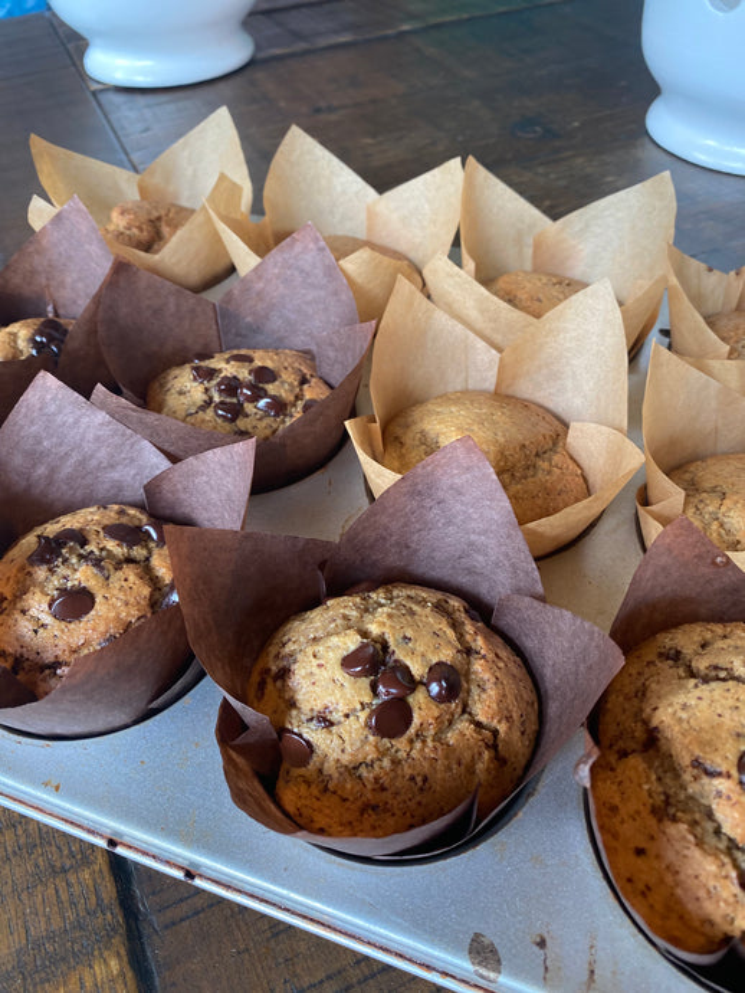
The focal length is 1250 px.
Prompt: From this photo, how wide is the brown parchment liner located at (383, 546)? Roughly is fine.
Response: Approximately 4 in.

Prompt: How far does the chocolate chip muffin located at (391, 710) sit from the brown parchment liner located at (383, 546)? Roughly is fine.
Response: I get 2 in.

Prompt: Does the chocolate chip muffin located at (391, 710) surpass 1 in in width? (yes/no)
Response: Yes.

